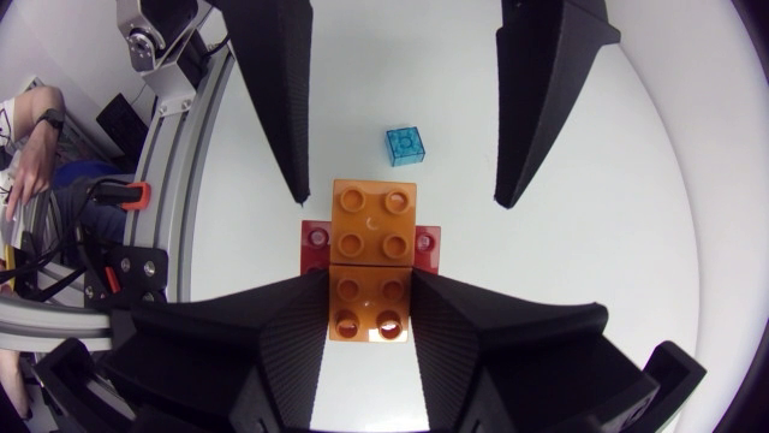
(1) In the real world, how wide is the loose blue brick (metres)?
Solution: Roughly 0.03 metres
(2) What's the depth of the loose blue brick in this frame (metres)?
Solution: Roughly 0.26 metres
